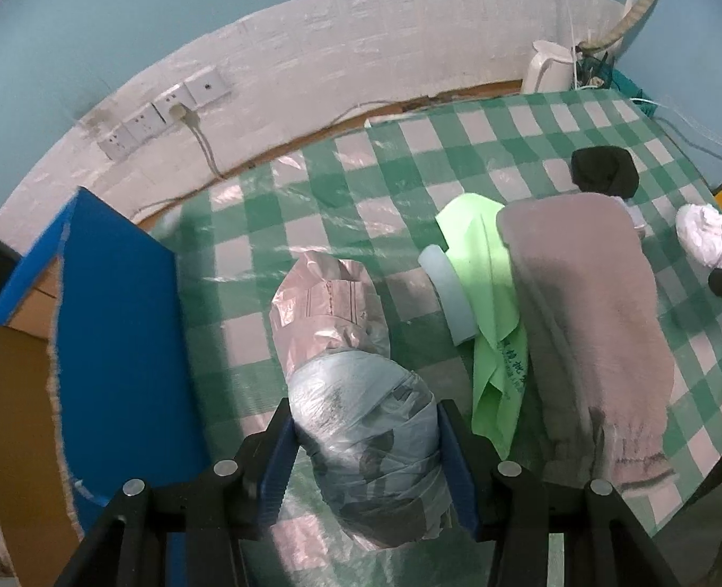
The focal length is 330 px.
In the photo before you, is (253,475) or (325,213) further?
(325,213)

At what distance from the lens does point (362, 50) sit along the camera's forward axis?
613mm

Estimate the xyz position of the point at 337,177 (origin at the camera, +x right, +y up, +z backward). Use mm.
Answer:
(-19, 96, -257)

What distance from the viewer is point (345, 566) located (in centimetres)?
14.2

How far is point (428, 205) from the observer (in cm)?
24.6

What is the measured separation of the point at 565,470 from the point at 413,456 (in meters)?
0.10

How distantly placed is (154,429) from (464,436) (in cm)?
15.7

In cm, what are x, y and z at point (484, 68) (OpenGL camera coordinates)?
(35.0, 66.2, -73.0)

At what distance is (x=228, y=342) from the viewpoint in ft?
0.68

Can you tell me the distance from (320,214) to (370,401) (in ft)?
0.59

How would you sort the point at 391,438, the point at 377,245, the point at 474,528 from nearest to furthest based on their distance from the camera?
the point at 474,528
the point at 391,438
the point at 377,245

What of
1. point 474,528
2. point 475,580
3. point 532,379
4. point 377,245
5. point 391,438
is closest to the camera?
point 474,528

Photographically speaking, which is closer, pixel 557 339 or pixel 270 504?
pixel 270 504

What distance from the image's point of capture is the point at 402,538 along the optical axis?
0.09 meters

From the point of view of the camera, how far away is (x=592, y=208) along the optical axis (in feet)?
0.59

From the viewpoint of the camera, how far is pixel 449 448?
0.09 meters

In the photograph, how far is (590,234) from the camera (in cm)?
17.3

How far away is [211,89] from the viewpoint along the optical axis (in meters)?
0.57

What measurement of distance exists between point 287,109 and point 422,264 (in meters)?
0.68

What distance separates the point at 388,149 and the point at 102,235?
0.23m

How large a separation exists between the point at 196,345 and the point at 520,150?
0.32 meters

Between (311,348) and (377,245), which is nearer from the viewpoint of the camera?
(311,348)

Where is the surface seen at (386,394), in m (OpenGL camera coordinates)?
(0.008, -0.032, -0.100)
